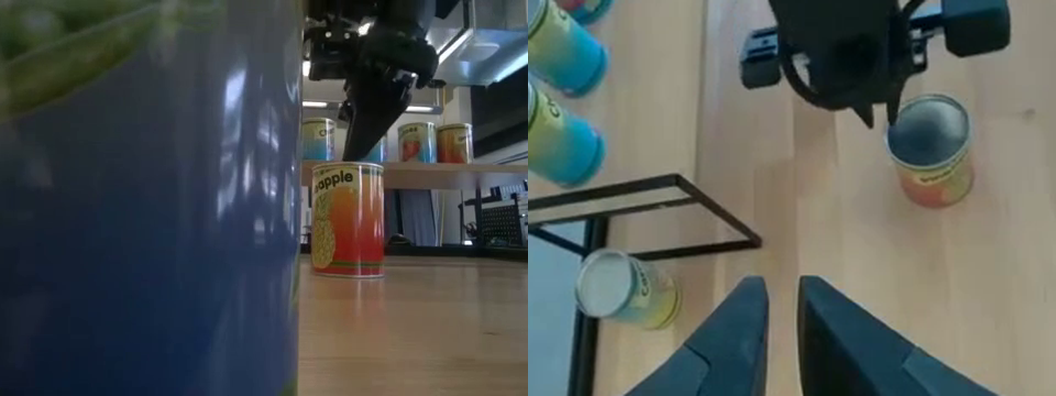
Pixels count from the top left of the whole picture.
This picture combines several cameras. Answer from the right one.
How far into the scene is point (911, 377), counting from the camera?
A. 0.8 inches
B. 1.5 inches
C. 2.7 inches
C. 2.7 inches
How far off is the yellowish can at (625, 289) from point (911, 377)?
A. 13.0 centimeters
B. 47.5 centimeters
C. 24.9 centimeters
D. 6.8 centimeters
B. 47.5 centimeters
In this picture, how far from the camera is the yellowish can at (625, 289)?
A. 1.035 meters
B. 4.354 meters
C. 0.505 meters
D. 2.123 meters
C. 0.505 meters
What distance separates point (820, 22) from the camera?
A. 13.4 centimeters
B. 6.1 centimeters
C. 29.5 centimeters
C. 29.5 centimeters
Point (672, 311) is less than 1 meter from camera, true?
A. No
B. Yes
B. Yes
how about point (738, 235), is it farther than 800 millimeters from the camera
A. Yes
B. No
B. No
